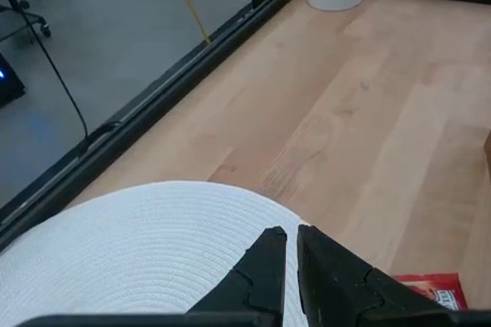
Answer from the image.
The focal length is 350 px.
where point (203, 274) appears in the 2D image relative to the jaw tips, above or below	below
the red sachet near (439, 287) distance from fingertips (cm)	20.6
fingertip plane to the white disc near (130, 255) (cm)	16.5
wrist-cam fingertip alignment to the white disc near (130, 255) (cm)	11.9 left / 11.5 down
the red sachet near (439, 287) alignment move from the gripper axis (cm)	12.7 right / 11.2 down
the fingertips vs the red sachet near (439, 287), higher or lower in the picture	higher
